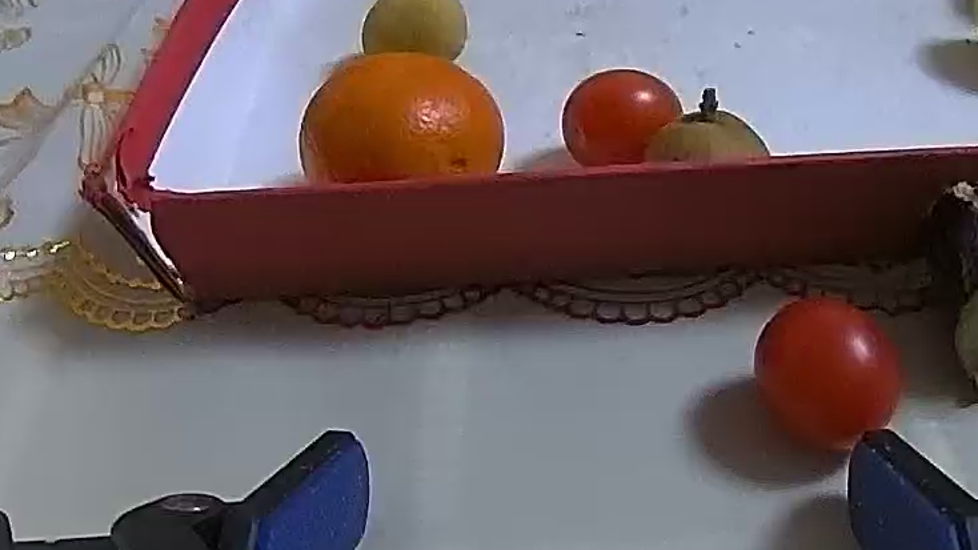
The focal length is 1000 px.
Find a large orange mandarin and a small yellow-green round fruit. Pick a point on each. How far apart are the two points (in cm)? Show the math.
Large orange mandarin: pixel (393, 113), depth ≈ 19.8 cm
Small yellow-green round fruit: pixel (416, 17), depth ≈ 26.2 cm
Difference in the image plane ≈ 3.3 cm
Depth difference = 26.2 − 19.8 = 6.4 cm
Distance = √(difference in the image plane² + depth difference²) = √(3.3² + 6.4²) = 7.2 cm
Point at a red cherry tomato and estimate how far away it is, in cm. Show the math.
Pixel: (822, 360)
Edges: (769, 405), (886, 335)
Span in pixels = √((886 − 769)² + (405 − 335)²) = 136 px
True span ≈ 2.4 cm
Distance from the camera = focal length × true span / span in pixels = 1000 × 2.4 / 136 = 17.6 cm
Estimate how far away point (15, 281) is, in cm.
20.0
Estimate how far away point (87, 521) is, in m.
0.153
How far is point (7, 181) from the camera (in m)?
0.237
